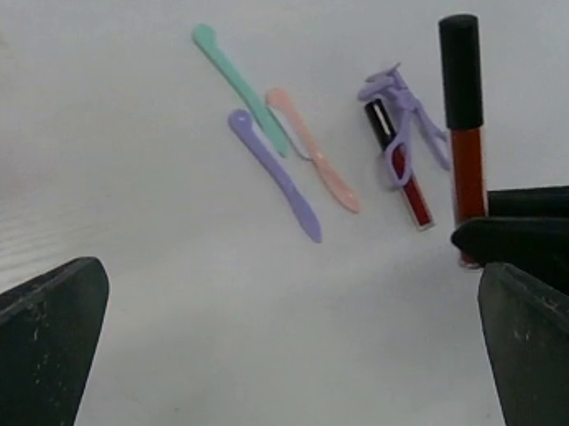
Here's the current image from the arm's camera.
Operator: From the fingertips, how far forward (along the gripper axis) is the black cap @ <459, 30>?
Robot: approximately 9.8 cm
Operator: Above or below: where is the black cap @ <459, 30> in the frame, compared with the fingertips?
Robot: above
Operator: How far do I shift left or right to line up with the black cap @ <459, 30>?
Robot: 5.3 cm right
